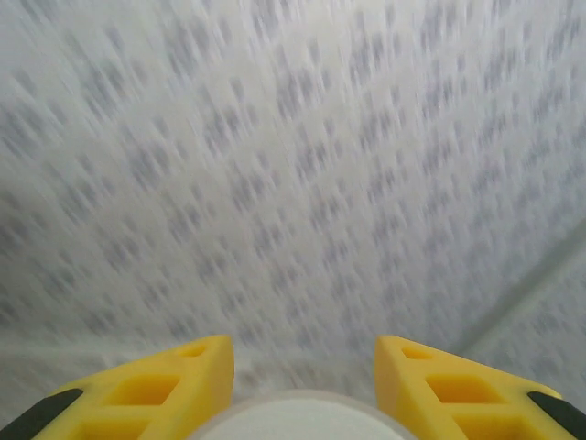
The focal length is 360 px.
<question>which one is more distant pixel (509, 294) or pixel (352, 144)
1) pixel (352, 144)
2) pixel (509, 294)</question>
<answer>2) pixel (509, 294)</answer>
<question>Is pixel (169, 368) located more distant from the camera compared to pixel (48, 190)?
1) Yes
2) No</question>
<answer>2) No</answer>
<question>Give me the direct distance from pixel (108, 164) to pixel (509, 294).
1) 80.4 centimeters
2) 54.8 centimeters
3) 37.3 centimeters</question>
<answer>1) 80.4 centimeters</answer>
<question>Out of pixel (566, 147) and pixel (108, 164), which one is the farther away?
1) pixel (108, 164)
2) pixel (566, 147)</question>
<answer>2) pixel (566, 147)</answer>
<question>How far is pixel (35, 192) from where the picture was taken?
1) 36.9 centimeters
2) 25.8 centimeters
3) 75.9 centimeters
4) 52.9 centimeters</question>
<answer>1) 36.9 centimeters</answer>
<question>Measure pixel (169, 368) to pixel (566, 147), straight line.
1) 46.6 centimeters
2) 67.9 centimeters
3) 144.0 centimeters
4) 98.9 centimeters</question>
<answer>2) 67.9 centimeters</answer>
